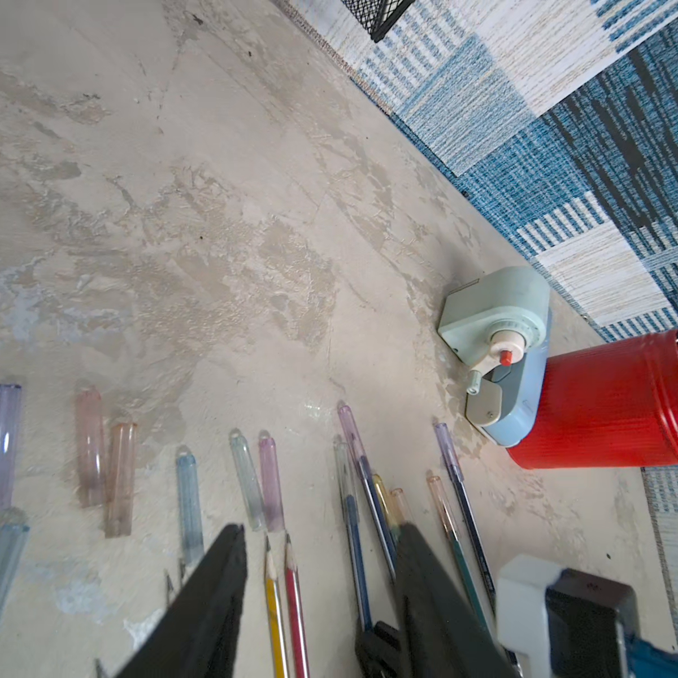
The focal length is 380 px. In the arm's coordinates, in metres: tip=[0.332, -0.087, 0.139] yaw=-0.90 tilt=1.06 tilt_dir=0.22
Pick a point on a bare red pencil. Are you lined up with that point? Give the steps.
Bare red pencil: at (291, 561)
Going straight down, the gripper lands at: (168, 531)
Offset right in the image ≈ 0.069 m
Offset up in the image ≈ -0.015 m
Image right, in the arm's axes = (cos(yaw), sin(yaw)) = (cos(-0.90), sin(-0.90)) = (0.622, -0.783)
Image up, in the arm's axes = (-sin(yaw), cos(yaw)) = (0.783, 0.622)
Move = offset right × image right + offset up × image up = 0.069 × (0.622, -0.783) + (-0.015) × (0.783, 0.622) = (0.031, -0.063) m
Goal = tip + move = (0.332, -0.087) + (0.031, -0.063) = (0.363, -0.150) m
Distance to move = √(0.031² + (-0.063)²) = 0.070 m
Lined up (within 0.02 m)? 0.070 ≥ 0.02, so no
